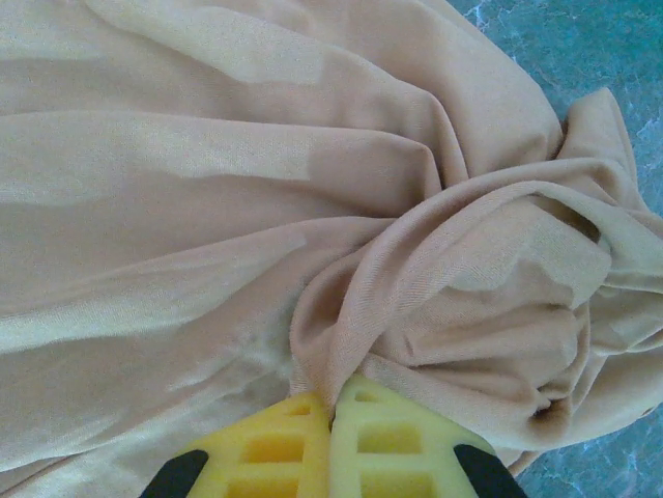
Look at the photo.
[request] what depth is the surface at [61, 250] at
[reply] about 132 millimeters
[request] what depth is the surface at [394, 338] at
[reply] about 115 millimeters
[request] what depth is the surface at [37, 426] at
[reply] about 125 millimeters
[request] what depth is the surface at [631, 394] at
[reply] about 181 millimeters
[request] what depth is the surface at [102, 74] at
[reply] about 140 millimeters
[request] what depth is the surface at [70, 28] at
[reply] about 134 millimeters
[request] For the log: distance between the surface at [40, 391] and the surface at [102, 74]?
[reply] about 107 millimeters
